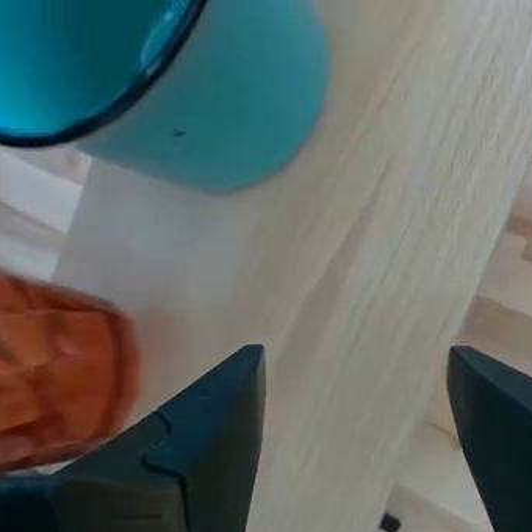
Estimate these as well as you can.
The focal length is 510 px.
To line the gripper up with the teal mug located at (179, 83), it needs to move 48mm left.
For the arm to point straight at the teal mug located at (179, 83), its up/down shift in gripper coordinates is 58mm up.
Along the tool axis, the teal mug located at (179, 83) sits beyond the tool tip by 47mm.
